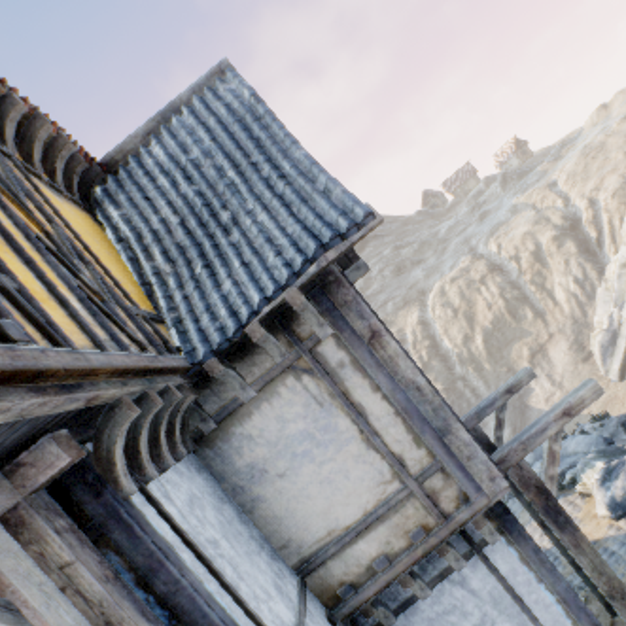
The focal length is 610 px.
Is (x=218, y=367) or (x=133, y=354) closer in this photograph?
(x=133, y=354)

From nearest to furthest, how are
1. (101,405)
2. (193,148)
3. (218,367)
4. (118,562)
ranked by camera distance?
(118,562), (101,405), (218,367), (193,148)

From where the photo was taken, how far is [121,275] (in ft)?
21.4

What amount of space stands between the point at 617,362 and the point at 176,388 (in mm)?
40482

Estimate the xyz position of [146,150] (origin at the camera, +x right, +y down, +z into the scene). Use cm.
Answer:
(-207, -202, 832)

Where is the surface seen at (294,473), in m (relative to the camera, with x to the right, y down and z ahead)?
(-0.18, 1.68, 6.17)

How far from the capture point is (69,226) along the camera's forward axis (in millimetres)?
5814

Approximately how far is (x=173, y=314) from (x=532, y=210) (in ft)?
214

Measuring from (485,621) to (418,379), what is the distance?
120 inches

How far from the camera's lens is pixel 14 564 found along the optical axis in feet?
9.70

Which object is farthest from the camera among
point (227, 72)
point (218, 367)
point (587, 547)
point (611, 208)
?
point (611, 208)

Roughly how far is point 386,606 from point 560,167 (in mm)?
73873

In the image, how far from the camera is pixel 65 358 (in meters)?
2.97

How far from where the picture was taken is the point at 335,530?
612 cm

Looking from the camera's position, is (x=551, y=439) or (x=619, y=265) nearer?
(x=551, y=439)

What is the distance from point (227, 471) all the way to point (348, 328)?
193cm

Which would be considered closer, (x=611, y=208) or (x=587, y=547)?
(x=587, y=547)

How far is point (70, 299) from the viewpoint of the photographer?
408 centimetres

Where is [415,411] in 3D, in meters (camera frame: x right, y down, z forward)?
(1.06, 1.03, 6.06)

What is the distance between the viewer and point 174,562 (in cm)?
384

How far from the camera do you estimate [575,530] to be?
6.50 m

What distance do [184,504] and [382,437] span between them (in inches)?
84.7

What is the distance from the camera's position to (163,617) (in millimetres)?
3767
